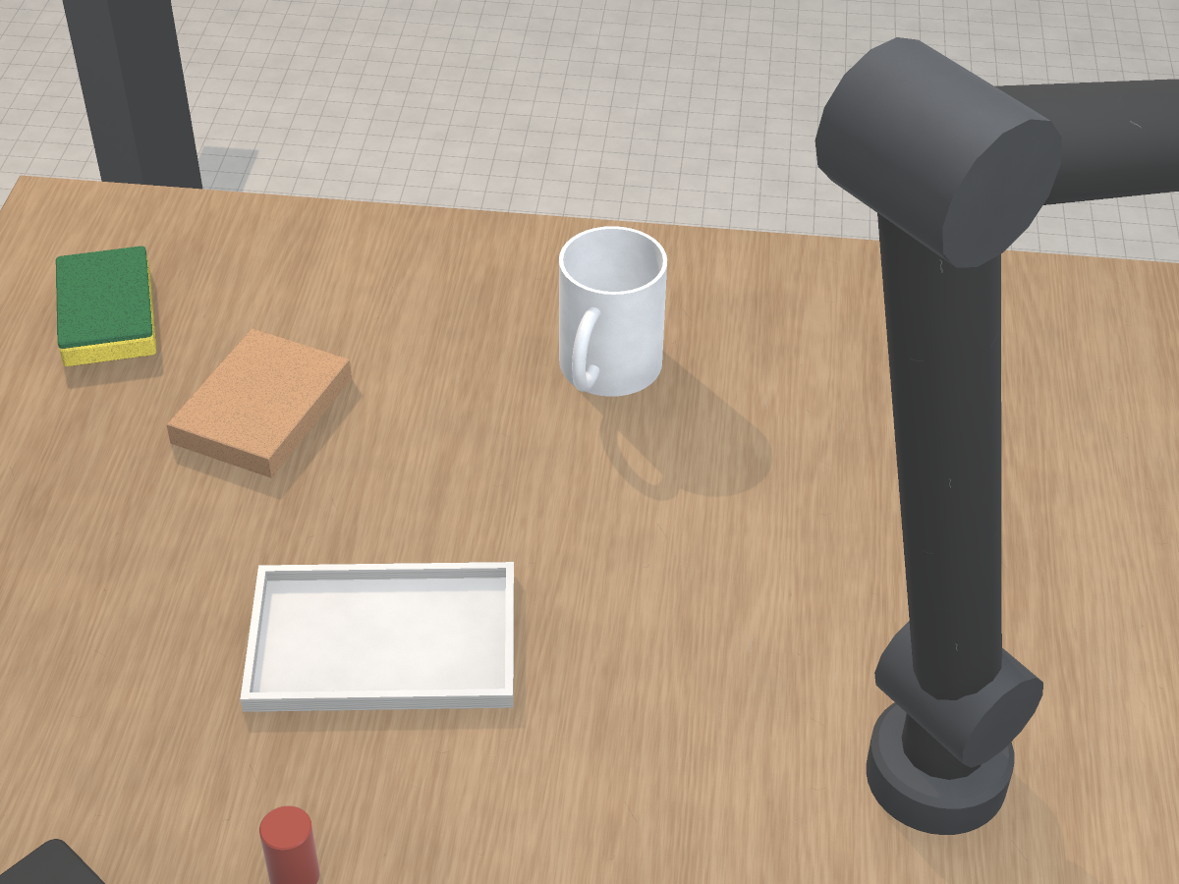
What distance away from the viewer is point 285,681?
1168 millimetres

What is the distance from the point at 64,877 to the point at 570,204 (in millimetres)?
2155

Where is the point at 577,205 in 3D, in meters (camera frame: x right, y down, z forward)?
(-0.021, -0.397, 3.090)

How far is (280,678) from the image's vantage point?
1.170 m

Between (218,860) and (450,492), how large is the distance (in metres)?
0.324

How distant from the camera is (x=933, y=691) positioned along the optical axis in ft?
3.364

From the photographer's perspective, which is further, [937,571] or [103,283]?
[103,283]

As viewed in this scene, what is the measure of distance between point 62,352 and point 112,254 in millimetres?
107

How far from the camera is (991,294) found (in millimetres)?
766

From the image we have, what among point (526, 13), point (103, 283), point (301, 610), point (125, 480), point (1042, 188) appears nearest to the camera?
point (1042, 188)

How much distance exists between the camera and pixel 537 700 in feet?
3.815

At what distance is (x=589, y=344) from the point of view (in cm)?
133.4

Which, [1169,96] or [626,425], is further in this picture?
[626,425]

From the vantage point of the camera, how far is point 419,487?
1.296 meters

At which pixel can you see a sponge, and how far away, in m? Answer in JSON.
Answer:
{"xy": [104, 306], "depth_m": 1.395}

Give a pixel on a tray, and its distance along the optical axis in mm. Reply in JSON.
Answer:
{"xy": [380, 637], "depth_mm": 1194}

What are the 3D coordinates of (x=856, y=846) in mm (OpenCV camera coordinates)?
(158, 240, 1088)

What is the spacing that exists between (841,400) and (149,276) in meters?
0.549

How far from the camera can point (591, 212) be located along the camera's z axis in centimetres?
307.7
